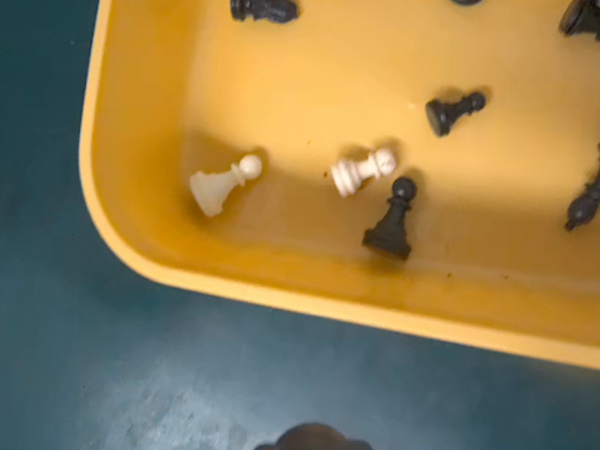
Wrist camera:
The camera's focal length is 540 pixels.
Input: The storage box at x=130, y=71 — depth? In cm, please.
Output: 21.1
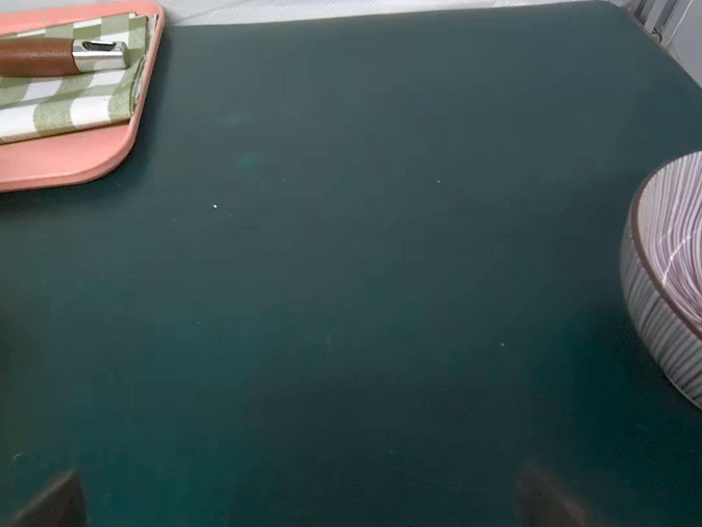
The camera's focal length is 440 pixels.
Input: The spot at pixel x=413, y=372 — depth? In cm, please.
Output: 20.2
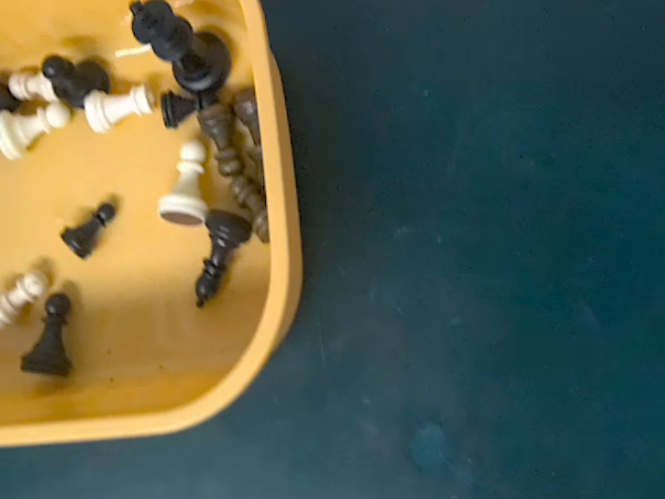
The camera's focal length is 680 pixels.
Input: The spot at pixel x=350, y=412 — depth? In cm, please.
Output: 27.2
